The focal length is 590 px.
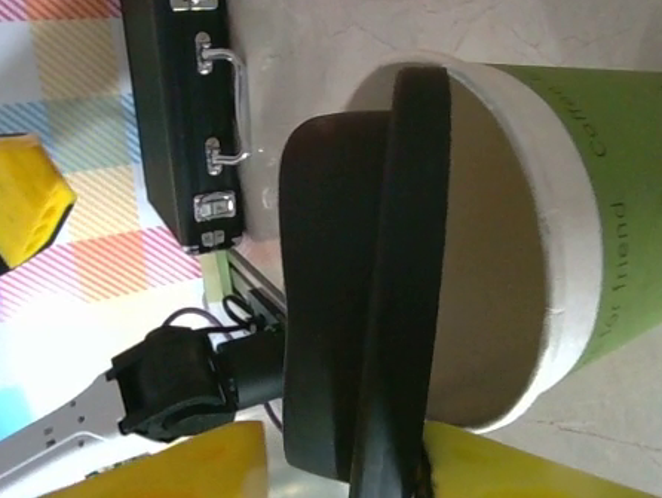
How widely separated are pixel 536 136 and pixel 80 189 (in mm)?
699

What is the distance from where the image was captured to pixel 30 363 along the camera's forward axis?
2.430 feet

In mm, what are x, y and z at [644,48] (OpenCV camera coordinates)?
(102, -65, 187)

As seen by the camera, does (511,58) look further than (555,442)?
No

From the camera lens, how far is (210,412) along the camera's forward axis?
1.528 ft

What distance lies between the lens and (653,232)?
11.3cm

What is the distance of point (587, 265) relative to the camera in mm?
102

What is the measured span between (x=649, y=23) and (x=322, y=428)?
16.6cm

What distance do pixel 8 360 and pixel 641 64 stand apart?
76.4 centimetres

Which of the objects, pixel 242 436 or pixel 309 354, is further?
pixel 309 354

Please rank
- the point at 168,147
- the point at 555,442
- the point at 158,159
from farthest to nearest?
the point at 158,159 → the point at 168,147 → the point at 555,442

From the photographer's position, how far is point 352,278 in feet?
0.335

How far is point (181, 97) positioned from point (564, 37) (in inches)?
15.16

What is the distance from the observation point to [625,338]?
0.122 m

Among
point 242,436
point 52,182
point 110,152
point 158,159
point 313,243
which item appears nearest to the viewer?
point 242,436

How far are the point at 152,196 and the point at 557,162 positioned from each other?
639 mm

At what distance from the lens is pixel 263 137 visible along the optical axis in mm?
506

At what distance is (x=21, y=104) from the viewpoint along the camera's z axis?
0.650m

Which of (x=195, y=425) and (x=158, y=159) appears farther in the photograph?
(x=158, y=159)

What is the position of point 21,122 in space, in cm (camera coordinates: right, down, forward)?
(-35.3, -14.4, 65.6)

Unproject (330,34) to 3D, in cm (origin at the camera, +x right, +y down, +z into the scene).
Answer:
(0.0, -13.6, 36.6)

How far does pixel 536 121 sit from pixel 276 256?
0.438 metres

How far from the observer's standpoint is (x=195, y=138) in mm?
540
